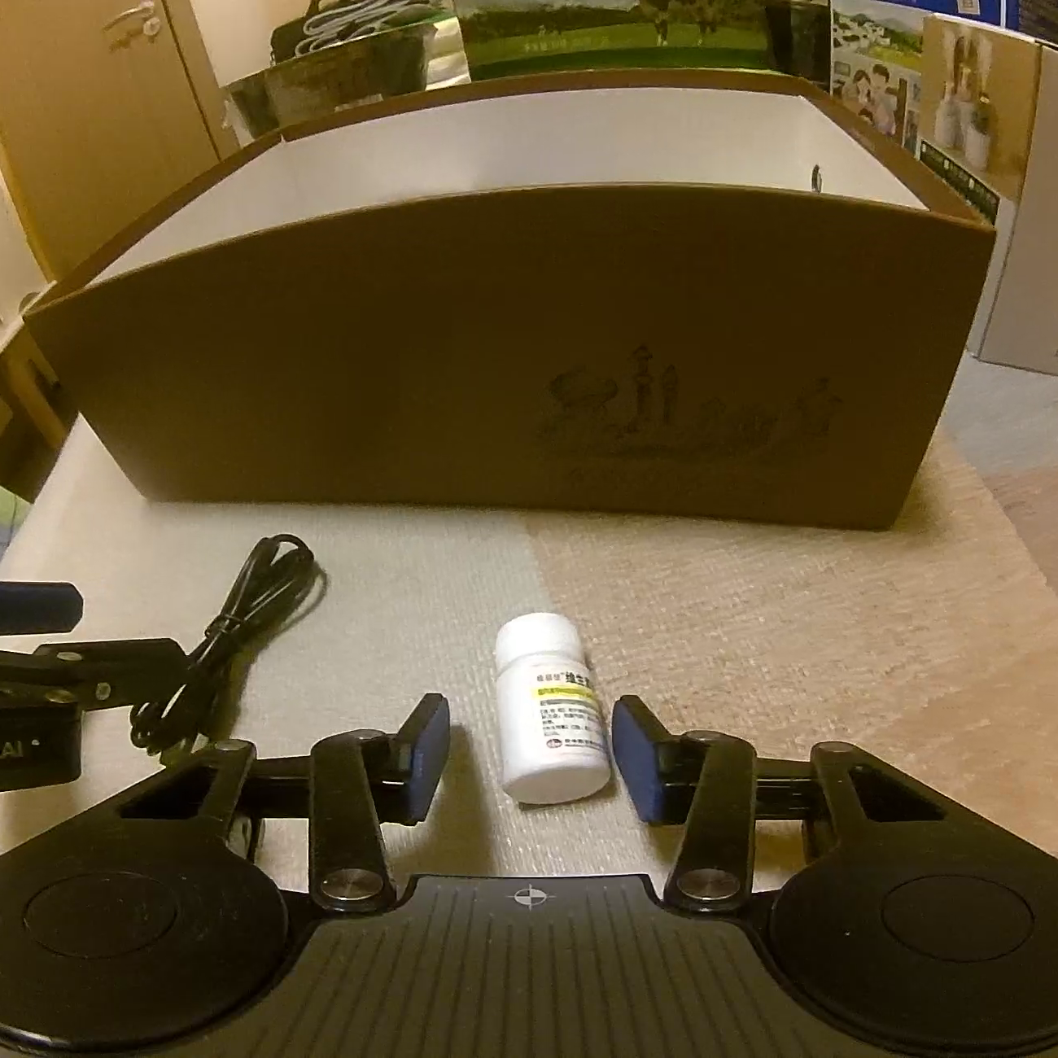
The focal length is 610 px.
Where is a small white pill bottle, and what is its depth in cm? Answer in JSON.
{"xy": [551, 721], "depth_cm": 14.6}
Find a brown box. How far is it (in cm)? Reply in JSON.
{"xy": [592, 291], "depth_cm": 14.5}
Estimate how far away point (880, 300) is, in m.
0.127
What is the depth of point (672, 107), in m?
0.274
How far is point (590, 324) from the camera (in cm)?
15.3
